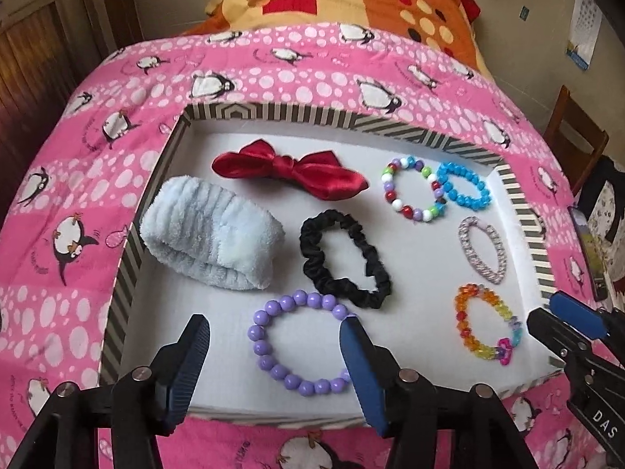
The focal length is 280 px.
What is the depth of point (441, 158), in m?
0.23
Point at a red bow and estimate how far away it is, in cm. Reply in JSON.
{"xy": [320, 171], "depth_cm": 18.0}
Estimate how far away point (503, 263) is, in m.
0.19
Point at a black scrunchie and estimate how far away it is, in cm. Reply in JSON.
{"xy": [315, 270], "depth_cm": 17.0}
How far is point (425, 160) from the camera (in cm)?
23.2
